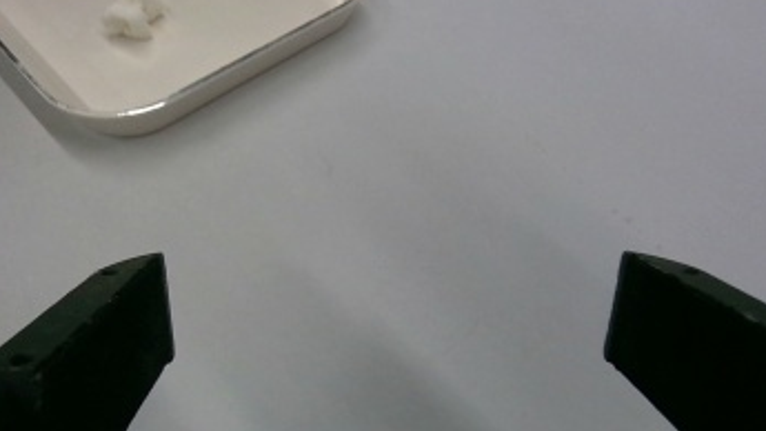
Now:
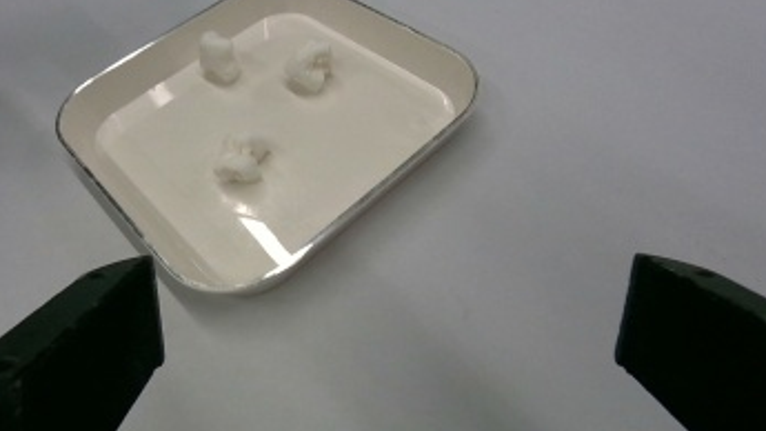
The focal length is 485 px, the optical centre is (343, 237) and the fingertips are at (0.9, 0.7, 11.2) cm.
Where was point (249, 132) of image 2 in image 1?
out of view
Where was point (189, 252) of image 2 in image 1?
[65, 87]
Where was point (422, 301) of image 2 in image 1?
[292, 157]
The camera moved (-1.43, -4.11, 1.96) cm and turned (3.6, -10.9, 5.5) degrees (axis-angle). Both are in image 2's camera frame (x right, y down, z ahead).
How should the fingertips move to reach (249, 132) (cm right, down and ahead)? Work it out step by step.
In image 1: out of view, so can't triangulate
Estimated depth ≈ 20.2 cm
Right of the camera = (x - centre x) × depth / focal length = (249 - 343) × 20.2 / 485 = -3.9 cm
Down from the camera = (y - centre y) × depth / focal length = (132 - 237) × 20.2 / 485 = -4.4 cm
Offset = (right, down, depth) - fingertips = (-3.9, -4.4, 20.2) - (0.9, 0.7, 11.2) = (-4.8, -5.1, 9.0) cm
Is that point where the fingertips would close? no
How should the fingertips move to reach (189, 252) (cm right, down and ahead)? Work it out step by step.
In image 1: (65, 87)
Lens distortion: small
Without the rotation = (65, 87) rotated by (-3.6, 10.9, -5.5) degrees = (170, 151)
Disparity in y = 151 - 252 = -101 px
Pixels from centre = 151 - 237 = -86 px
Depth = (focal length × move down - pixels from centre × move ahead) / disparity = (485 × (-4.11) - (-86) × 1.96) / (-101) = (-1993.35 - (-168.56)) / (-101) = -1824.79 / (-101) = 18.1 cm
Right of the camera = (x - centre x) × depth / focal length = (189 - 343) × 18.1 / 485 = -5.7 cm
Down from the camera = (y - centre y) × depth / focal length = (252 - 237) × 18.1 / 485 = 0.6 cm
Offset = (right, down, depth) - fingertips = (-5.7, 0.6, 18.1) - (0.9, 0.7, 11.2) = (-6.6, -0.1, 6.9) cm
Is that point where the fingertips would close? no
